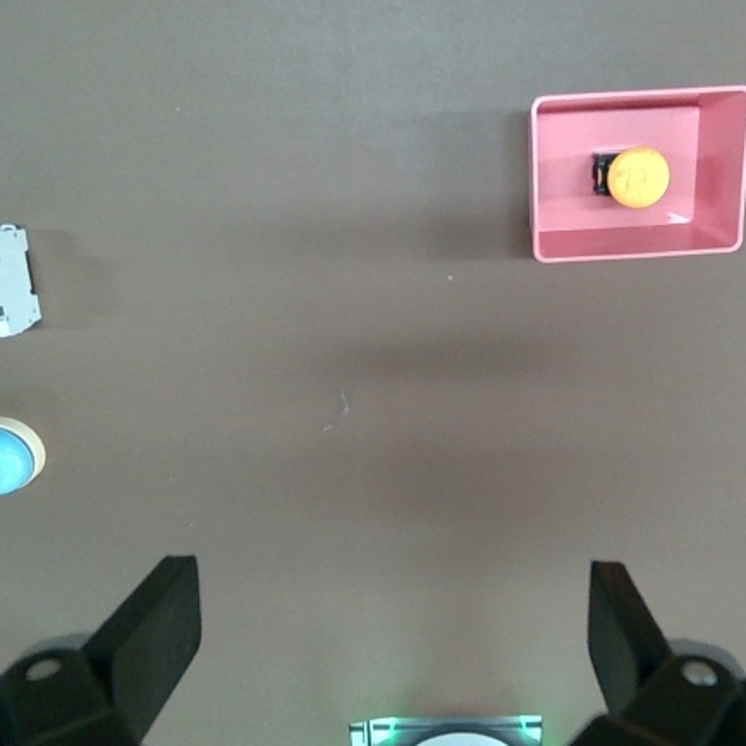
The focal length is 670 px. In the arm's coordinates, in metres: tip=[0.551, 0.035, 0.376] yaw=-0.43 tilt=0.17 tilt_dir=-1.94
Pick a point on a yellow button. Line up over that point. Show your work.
Yellow button: pixel (638, 177)
Spot straight below the gripper: (420, 276)
Offset right in the image: about 0.143 m
Offset up in the image: about 0.080 m
Image right, in the arm's axes = (cos(yaw), sin(yaw)) = (cos(-0.43), sin(-0.43)) = (0.909, -0.417)
Image up, in the arm's axes = (-sin(yaw), cos(yaw)) = (0.417, 0.909)
Move = offset right * image right + offset up * image up = 0.143 * (0.909, -0.417) + 0.080 * (0.417, 0.909) = (0.163, 0.013) m
Target = tip + move = (0.551, 0.035) + (0.163, 0.013) = (0.714, 0.048) m
Distance to move = sqrt(0.163^2 + 0.013^2) = 0.164 m
Lined up already (within 0.02 m)? 0.164 >= 0.02, so no
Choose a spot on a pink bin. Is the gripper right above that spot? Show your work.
Pink bin: pixel (638, 241)
Spot straight below the gripper: (420, 276)
Offset right in the image: about 0.160 m
Offset up in the image: about 0.032 m
Image right, in the arm's axes = (cos(yaw), sin(yaw)) = (cos(-0.43), sin(-0.43)) = (0.909, -0.417)
Image up, in the arm's axes = (-sin(yaw), cos(yaw)) = (0.417, 0.909)
Move = offset right * image right + offset up * image up = 0.160 * (0.909, -0.417) + 0.032 * (0.417, 0.909) = (0.159, -0.038) m
Target = tip + move = (0.551, 0.035) + (0.159, -0.038) = (0.710, -0.003) m
Distance to move = sqrt(0.159^2 + (-0.038)^2) = 0.163 m
Lined up (within 0.02 m)? 0.163 >= 0.02, so no
